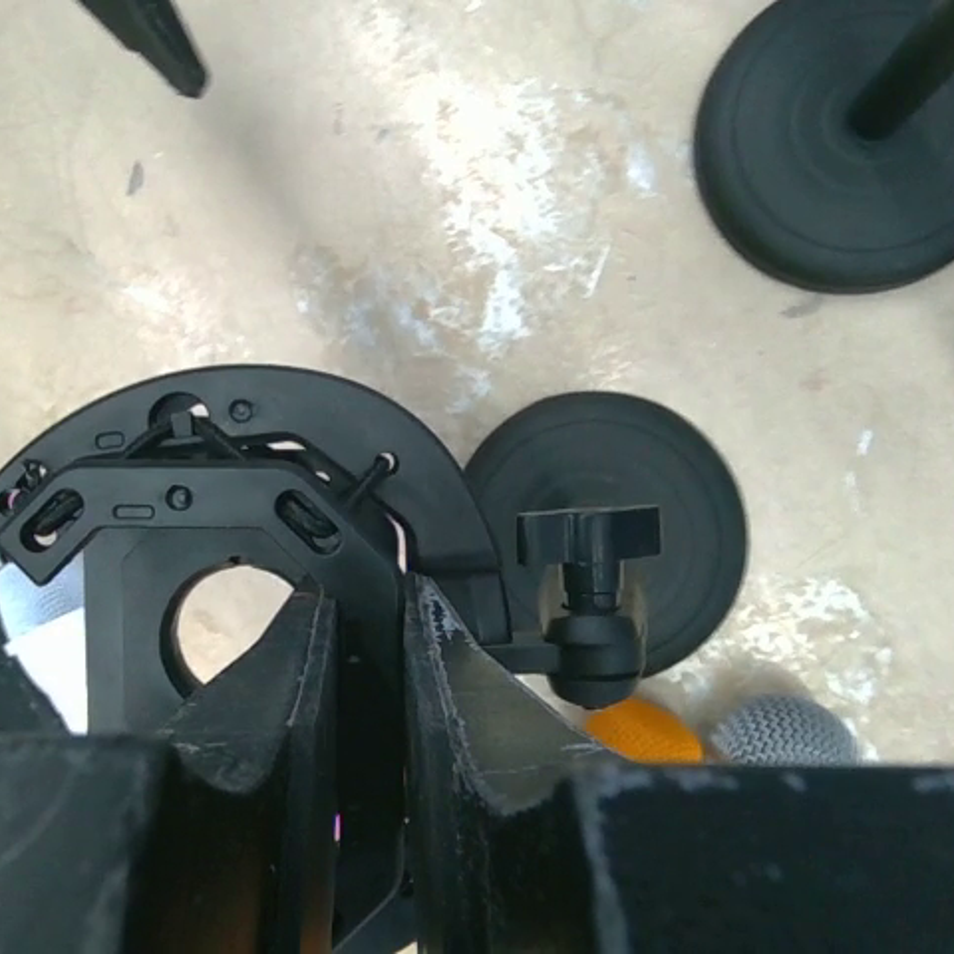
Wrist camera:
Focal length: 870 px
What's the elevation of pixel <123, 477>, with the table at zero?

22 centimetres

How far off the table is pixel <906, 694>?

0 centimetres

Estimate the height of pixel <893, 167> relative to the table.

2 centimetres

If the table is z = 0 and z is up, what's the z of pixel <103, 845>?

31 centimetres

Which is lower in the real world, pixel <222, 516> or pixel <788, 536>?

pixel <788, 536>

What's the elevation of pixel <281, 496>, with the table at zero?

21 centimetres

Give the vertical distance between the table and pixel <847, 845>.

30 centimetres

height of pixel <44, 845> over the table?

31 centimetres

